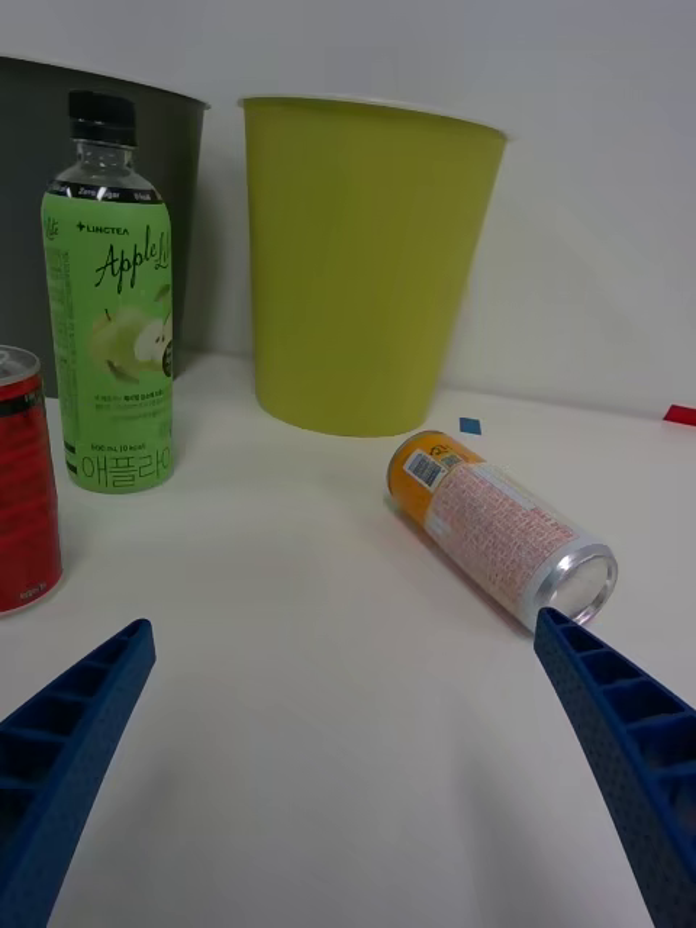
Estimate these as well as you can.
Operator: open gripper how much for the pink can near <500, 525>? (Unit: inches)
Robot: approximately 2.1 in
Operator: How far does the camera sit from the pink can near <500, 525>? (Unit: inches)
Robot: approximately 10.8 in
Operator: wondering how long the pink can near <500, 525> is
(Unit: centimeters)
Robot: approximately 14.0 cm
